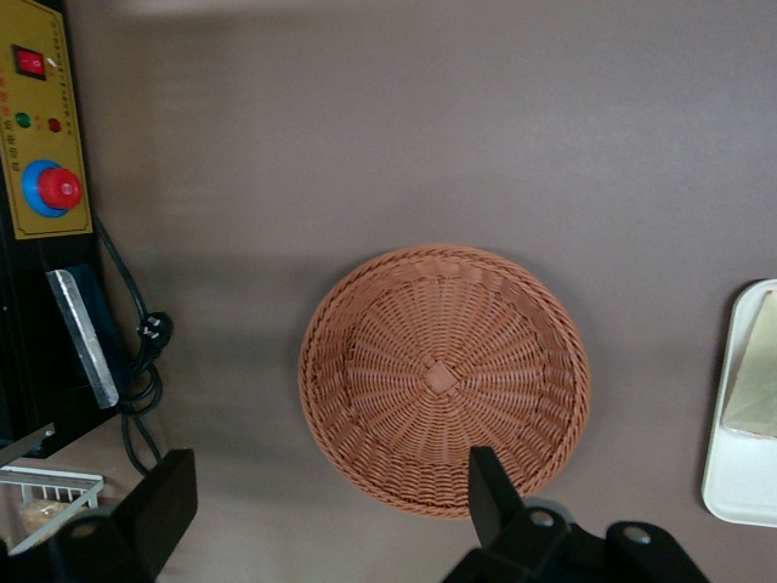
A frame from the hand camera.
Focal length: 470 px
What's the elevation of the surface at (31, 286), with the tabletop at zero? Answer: Its height is 106 millimeters.
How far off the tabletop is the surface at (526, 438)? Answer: Its height is 25 millimeters.
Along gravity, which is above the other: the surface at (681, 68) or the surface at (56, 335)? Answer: The surface at (56, 335) is higher.
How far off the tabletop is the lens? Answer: It's 502 millimeters up.
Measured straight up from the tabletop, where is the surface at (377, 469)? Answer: It's 35 millimeters up.
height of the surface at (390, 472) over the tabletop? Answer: Its height is 31 millimeters.
